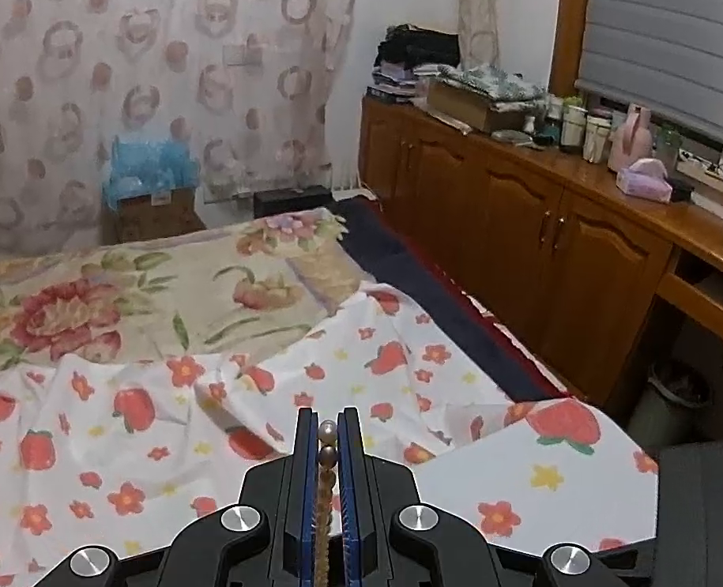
> Measured from the camera, is point x=338, y=158 farther than point x=626, y=532?
Yes
> State how much farther from the camera point x=231, y=161 is than point x=718, y=438. I need it in m. A rough figure will do.
Approximately 0.7m
> whats closer to the camera point x=687, y=65 or point x=395, y=505
Point x=395, y=505
> Give the 3D distance separating point x=687, y=65 and point x=338, y=158. I need it in m. A rough figure will do.
Approximately 1.6m
> What is the direct line distance between point x=395, y=505 and point x=718, y=438? I need it in m. A rough figure will do.
Approximately 1.8m
> Tell me how far into the scene point x=100, y=167 sits, measured from the camera. I need it in m. A rough figure will do.
Approximately 1.7m
